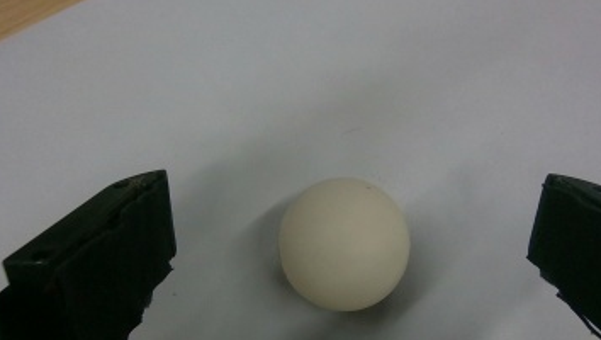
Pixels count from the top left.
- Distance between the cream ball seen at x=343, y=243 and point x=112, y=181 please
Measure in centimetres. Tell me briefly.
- Best guess: 10.0 centimetres.
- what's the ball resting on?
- a plain whitish surface
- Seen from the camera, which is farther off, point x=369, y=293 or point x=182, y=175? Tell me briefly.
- Looks like point x=182, y=175.
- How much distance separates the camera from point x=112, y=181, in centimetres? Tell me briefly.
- Close to 14.7 centimetres.
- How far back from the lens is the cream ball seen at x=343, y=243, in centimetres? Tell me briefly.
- The depth is 9.7 centimetres.
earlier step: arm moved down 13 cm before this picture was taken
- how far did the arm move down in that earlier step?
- it moved down 13 cm.
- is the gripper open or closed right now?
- it's open, with its two fingers spread apart.
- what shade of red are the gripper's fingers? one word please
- black
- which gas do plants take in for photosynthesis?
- carbon dioxide
